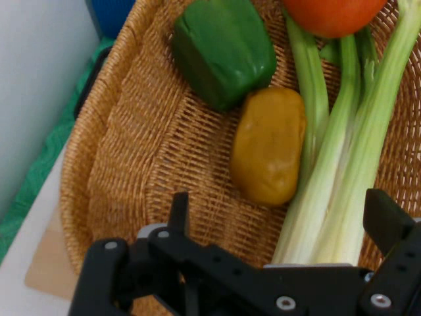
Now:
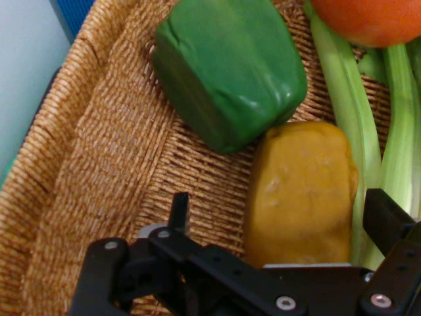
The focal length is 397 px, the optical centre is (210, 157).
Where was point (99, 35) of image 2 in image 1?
[137, 24]
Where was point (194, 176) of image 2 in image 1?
[197, 127]
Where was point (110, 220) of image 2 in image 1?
[139, 153]
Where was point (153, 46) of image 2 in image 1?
[171, 34]
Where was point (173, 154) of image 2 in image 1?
[183, 111]
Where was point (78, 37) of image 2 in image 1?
[125, 25]
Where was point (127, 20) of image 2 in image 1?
[155, 15]
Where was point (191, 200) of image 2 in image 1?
[195, 143]
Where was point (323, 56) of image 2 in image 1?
[293, 44]
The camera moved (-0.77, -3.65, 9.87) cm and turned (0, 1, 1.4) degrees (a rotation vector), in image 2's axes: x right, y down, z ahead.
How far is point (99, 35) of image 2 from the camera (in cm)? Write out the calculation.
Same point in image 1: (137, 24)
Lens distortion: small
Without the rotation = (137, 24) rotated by (0, -1, -1.4) degrees = (127, 25)
Shift in x = 127 - 99 = 28 px
Pixels from centre = 127 - 210 = -83 px
Depth = (focal length · move right - pixels from centre · move ahead) / shift = (397 · (-0.77) - (-83) · 9.87) / 28 = (-305.69 - (-819.21)) / 28 = 513.52 / 28 = 18.3 cm
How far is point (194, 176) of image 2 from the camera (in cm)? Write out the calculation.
Same point in image 1: (197, 127)
Lens distortion: small
Without the rotation = (197, 127) rotated by (0, -1, -1.4) degrees = (189, 127)
Shift in y = 127 - 176 = -49 px
Pixels from centre = 127 - 157 = -30 px
Depth = (focal length · move down - pixels from centre · move ahead) / shift = (397 · (-3.65) - (-30) · 9.87) / (-49) = (-1449.05 - (-296.1)) / (-49) = -1152.95 / (-49) = 23.5 cm
